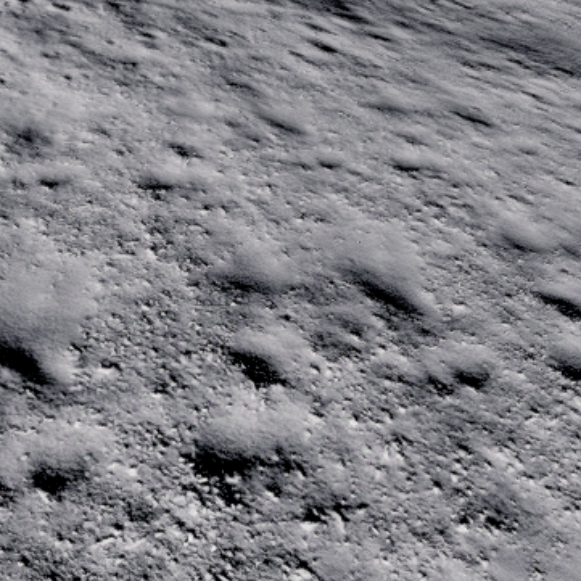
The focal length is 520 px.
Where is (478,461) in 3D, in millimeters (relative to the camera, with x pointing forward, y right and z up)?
(5023, 1761, -1564)

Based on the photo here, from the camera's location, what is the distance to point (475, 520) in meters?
4.64

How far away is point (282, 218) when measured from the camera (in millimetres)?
7078

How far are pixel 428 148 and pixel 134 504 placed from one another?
7388 millimetres

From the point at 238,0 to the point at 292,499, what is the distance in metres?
13.0

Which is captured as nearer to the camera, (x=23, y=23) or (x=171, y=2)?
(x=23, y=23)

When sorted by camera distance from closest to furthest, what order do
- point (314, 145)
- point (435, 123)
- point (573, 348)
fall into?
1. point (573, 348)
2. point (314, 145)
3. point (435, 123)

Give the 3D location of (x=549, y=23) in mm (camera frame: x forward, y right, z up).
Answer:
(15942, 8418, 8716)

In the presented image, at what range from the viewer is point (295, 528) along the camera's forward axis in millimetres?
4365

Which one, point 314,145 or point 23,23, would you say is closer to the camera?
point 314,145

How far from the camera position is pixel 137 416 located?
4.80 metres

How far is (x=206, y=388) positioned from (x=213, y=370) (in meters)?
0.21

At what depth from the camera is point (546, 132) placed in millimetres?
10224

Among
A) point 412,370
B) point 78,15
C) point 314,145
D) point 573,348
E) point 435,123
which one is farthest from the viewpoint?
point 78,15

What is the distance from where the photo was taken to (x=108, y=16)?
36.5 ft

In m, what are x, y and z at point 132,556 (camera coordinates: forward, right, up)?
(4.06, -1.18, -1.95)

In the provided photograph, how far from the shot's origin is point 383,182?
8071 mm

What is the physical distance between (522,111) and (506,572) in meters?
9.42

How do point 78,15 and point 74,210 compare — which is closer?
point 74,210

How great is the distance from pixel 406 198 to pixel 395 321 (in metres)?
2.58

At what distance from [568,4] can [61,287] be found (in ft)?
68.1

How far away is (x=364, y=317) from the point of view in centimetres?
604

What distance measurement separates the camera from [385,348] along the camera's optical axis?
5.77 meters
